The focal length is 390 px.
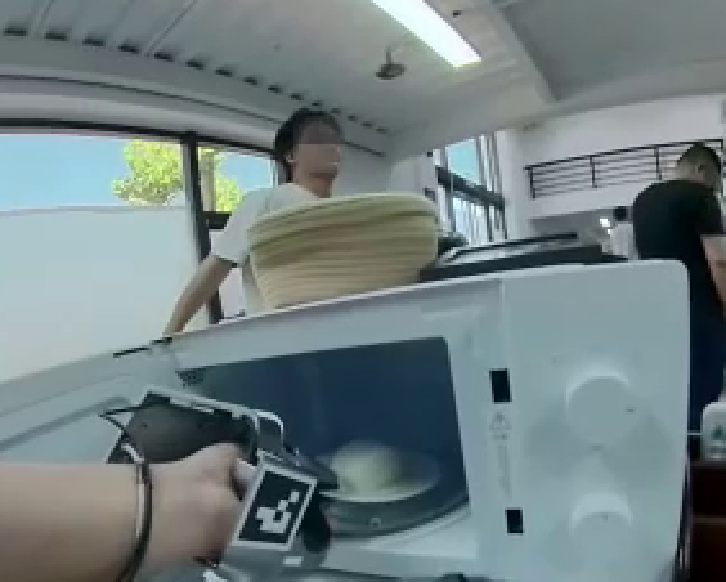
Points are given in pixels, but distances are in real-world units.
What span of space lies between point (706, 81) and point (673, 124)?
100.9cm

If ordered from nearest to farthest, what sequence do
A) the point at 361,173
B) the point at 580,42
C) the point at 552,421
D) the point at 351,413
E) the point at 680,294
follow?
the point at 680,294 < the point at 552,421 < the point at 351,413 < the point at 580,42 < the point at 361,173

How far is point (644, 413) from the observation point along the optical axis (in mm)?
151

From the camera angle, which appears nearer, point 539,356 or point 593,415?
point 593,415

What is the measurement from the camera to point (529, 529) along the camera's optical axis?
0.186 metres

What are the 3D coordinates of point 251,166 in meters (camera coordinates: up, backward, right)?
(1.066, -3.443, -0.962)

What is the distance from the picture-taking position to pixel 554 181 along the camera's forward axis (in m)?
4.121

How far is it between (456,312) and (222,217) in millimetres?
3231

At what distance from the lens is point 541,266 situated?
278 millimetres

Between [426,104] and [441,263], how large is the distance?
3.817 metres

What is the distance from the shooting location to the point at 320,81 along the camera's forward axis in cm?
318.4

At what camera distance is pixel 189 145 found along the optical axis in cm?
301.3

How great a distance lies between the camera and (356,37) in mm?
2647

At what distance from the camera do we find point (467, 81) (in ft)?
10.722

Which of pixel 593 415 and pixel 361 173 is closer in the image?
pixel 593 415

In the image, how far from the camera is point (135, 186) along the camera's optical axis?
2.724 meters

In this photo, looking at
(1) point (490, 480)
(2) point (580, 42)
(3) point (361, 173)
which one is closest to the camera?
(1) point (490, 480)

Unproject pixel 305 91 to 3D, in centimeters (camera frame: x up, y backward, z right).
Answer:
(166.6, -330.7, -52.6)

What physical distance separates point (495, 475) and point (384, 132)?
4.381 meters

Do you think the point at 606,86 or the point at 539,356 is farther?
the point at 606,86

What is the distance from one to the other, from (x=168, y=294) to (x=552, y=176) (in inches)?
155.64

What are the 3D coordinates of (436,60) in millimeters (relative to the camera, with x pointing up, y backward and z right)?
(1843, -2970, 489)

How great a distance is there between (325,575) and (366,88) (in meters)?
3.653
